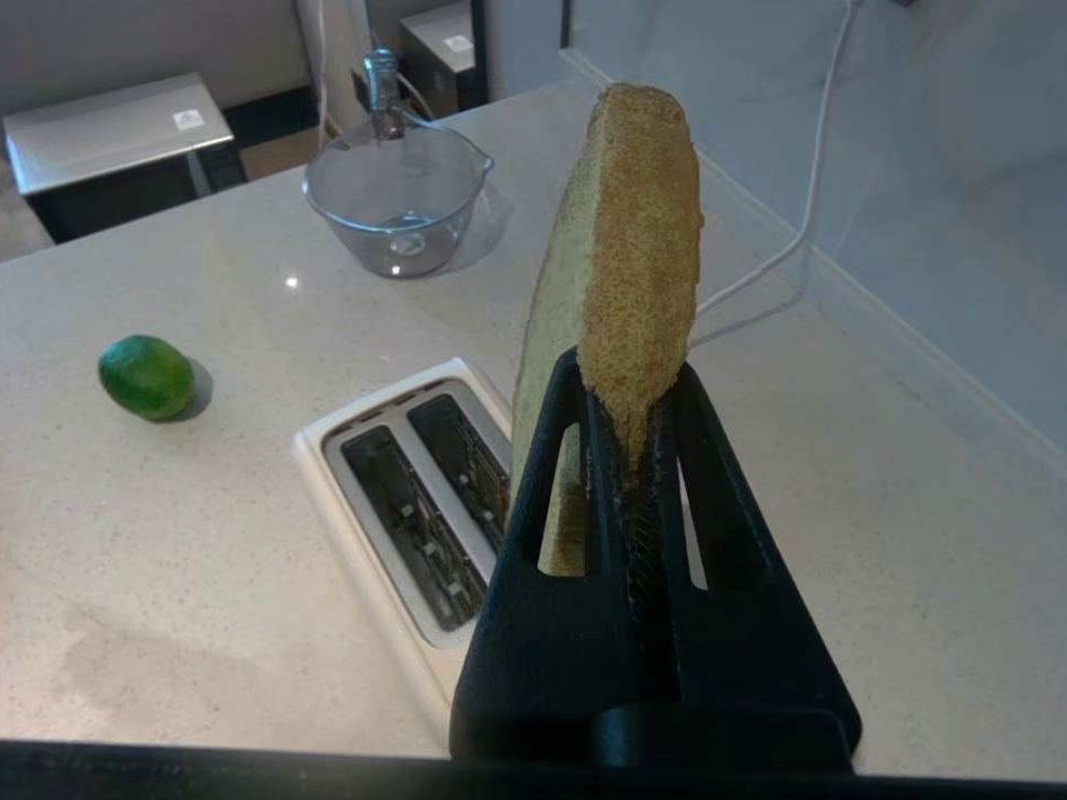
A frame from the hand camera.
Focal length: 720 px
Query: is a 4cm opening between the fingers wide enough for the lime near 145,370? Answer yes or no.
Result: No
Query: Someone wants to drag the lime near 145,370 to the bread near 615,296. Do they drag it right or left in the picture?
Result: Right
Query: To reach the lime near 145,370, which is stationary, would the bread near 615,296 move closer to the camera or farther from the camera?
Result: Farther
